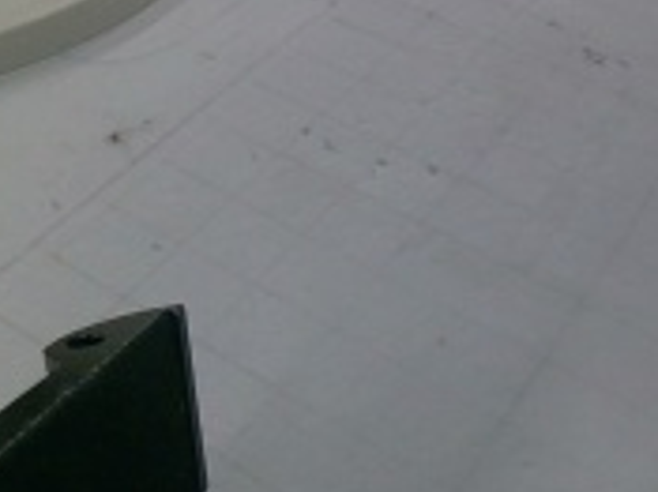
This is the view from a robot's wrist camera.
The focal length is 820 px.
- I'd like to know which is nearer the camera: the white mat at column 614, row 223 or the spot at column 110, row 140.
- The white mat at column 614, row 223 is in front.
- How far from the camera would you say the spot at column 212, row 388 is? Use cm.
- It's about 19.0 centimeters away.
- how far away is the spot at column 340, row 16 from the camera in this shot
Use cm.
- The spot at column 340, row 16 sits about 27.7 centimeters away.
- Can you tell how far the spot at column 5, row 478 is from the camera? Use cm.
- About 6.8 centimeters from the camera.
